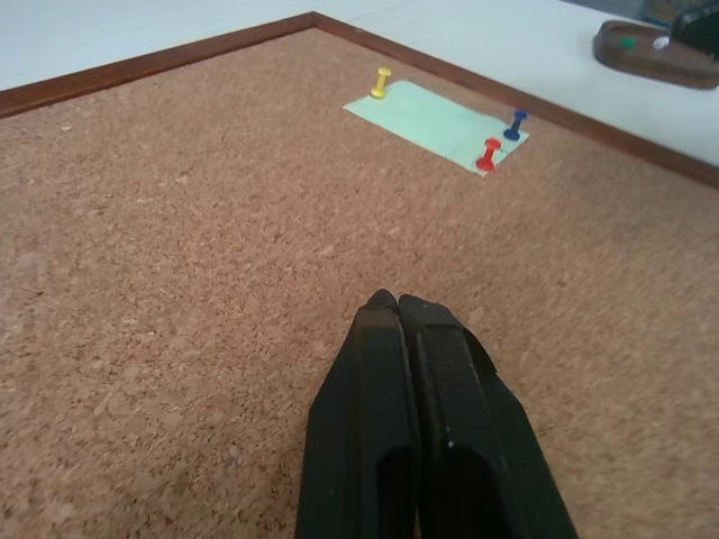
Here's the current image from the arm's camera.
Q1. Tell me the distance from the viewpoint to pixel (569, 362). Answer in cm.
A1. 12.0

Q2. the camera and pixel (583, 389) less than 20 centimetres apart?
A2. Yes.

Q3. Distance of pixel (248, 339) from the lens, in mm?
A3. 113

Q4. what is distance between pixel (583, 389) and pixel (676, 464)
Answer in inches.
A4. 1.0

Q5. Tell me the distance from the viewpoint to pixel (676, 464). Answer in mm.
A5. 103

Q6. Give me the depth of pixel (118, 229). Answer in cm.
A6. 13.5

